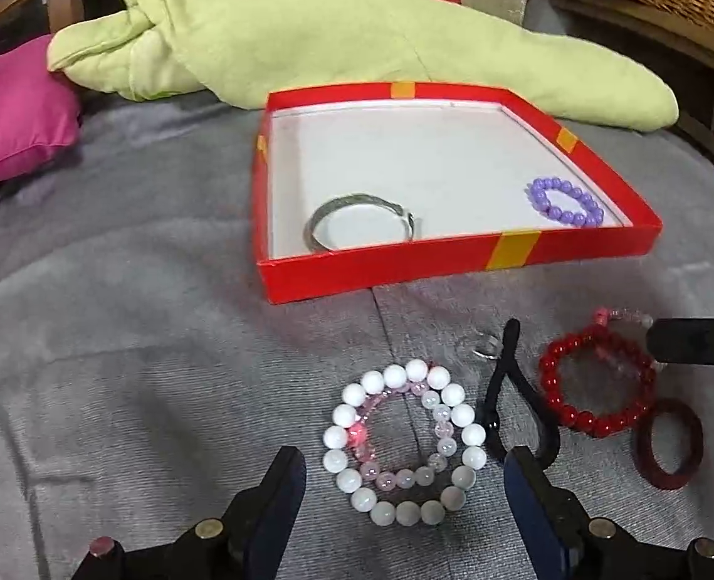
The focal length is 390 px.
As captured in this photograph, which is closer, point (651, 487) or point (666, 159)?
point (651, 487)

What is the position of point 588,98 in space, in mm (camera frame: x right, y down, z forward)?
(285, -266, 391)

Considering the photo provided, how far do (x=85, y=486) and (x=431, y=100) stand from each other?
1.441ft

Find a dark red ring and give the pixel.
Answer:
(669, 444)

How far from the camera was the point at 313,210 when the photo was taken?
248 mm

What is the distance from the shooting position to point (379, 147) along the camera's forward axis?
30.7cm

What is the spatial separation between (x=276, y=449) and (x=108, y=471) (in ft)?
0.274

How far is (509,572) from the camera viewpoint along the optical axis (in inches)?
4.25

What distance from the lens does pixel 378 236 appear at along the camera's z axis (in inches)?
8.91

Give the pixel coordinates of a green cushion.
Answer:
(339,30)

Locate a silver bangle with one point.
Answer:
(362, 218)

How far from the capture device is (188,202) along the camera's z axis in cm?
27.1

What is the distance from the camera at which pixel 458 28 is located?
372mm

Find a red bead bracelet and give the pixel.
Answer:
[593, 388]

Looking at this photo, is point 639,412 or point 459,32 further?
point 459,32

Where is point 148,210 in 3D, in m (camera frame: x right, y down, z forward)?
(-0.165, -0.068, 0.269)

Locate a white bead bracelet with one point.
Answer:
(402, 444)

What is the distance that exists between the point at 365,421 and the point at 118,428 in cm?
11.8

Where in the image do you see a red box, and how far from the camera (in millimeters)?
[453, 266], 202 millimeters

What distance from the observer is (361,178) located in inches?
10.70

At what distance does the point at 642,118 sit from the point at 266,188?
1.719ft

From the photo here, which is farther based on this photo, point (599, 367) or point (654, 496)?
point (599, 367)

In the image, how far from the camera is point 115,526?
0.387 ft
